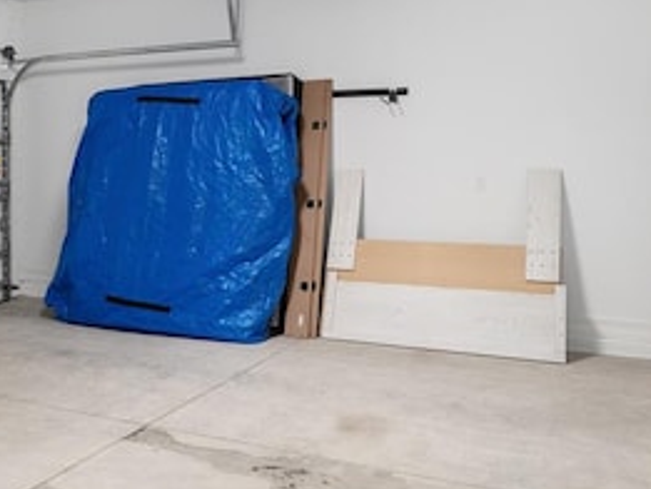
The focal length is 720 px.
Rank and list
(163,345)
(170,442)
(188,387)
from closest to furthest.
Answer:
1. (170,442)
2. (188,387)
3. (163,345)

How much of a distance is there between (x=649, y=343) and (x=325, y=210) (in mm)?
2034

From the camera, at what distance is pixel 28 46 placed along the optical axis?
5.86 metres

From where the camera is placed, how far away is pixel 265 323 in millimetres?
4756

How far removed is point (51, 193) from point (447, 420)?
3992mm

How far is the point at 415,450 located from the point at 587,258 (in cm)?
230

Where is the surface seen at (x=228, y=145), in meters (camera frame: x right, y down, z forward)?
(-0.68, -0.68, 4.85)

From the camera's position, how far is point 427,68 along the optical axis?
498 centimetres

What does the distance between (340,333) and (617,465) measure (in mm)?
2133

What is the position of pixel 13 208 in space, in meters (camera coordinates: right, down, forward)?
(-2.77, -0.31, 5.96)

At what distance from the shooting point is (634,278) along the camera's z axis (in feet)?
15.6

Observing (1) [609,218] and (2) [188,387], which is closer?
(2) [188,387]

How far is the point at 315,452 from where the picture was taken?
288cm

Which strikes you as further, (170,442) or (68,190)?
(68,190)

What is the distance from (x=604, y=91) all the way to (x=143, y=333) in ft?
10.7

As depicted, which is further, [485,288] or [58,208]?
[58,208]

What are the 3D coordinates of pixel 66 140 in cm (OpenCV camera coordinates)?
(-223, -88, 582)

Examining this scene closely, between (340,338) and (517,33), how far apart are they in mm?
2239

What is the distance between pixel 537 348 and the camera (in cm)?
455

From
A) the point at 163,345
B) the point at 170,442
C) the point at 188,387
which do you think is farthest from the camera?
the point at 163,345

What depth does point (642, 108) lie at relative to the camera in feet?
15.3

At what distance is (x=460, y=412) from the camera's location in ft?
11.5

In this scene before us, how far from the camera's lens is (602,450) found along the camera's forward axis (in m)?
3.15
